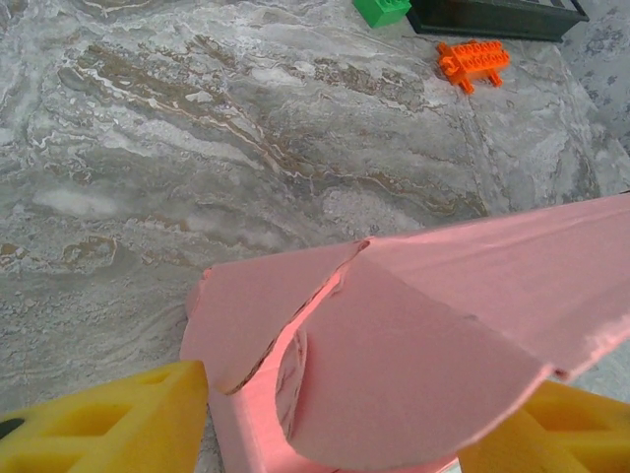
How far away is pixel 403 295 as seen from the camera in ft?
0.27

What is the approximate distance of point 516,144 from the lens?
0.41m

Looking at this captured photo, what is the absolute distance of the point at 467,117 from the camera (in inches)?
14.88

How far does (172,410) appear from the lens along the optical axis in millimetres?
74

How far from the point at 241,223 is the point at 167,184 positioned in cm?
4.4

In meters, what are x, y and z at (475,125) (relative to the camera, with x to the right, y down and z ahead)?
(0.154, -0.110, 0.380)

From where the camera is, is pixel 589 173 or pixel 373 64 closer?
pixel 373 64

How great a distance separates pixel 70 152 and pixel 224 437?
0.15m

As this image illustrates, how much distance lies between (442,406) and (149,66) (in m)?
0.24

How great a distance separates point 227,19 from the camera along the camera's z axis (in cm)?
27.1

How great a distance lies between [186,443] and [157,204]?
5.70 inches

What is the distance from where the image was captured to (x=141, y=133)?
21.0cm

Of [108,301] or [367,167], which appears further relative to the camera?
[367,167]

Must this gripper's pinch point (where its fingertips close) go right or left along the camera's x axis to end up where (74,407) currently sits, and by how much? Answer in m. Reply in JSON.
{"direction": "left", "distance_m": 0.045}

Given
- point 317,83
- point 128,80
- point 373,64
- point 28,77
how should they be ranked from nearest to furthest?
point 28,77 < point 128,80 < point 317,83 < point 373,64

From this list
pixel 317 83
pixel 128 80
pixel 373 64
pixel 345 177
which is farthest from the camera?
pixel 373 64

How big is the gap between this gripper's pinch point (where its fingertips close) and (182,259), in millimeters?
127

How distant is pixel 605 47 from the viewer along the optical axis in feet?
1.88

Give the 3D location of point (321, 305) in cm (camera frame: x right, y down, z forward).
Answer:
(0.0, 1.7, 9.8)

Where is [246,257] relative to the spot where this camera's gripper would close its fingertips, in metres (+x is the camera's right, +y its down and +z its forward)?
(-0.042, -0.024, 0.120)

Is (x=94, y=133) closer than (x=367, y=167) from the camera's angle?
Yes

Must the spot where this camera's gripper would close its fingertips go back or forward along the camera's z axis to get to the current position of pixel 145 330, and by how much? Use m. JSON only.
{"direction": "forward", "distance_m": 0.083}

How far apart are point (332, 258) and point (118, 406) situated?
0.191ft

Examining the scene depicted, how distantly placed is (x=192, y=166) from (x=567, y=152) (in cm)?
44.6

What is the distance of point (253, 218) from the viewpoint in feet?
0.74

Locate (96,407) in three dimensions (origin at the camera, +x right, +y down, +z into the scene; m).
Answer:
(-0.041, 0.031, 0.071)

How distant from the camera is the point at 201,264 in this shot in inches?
7.87
